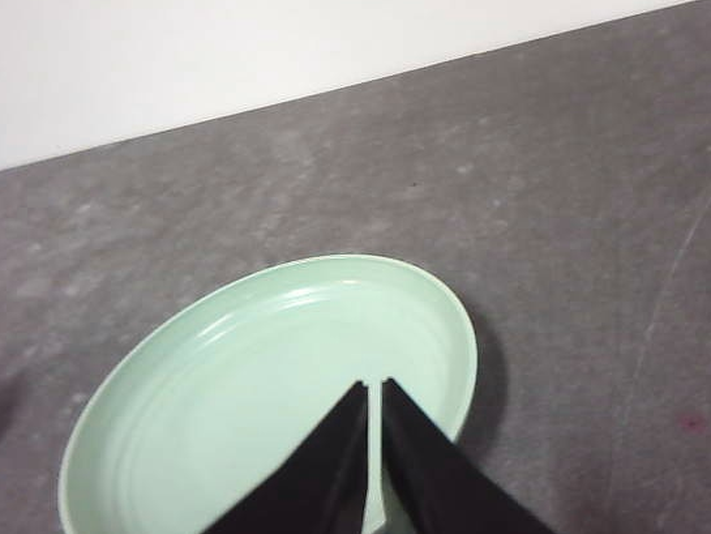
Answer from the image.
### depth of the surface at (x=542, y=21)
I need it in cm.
62.8

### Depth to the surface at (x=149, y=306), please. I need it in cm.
42.7

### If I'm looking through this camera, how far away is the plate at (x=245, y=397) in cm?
31.5

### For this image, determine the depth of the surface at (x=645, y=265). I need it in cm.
30.4

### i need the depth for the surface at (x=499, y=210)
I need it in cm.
39.0

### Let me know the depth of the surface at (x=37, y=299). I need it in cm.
48.8

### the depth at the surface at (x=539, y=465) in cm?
23.2

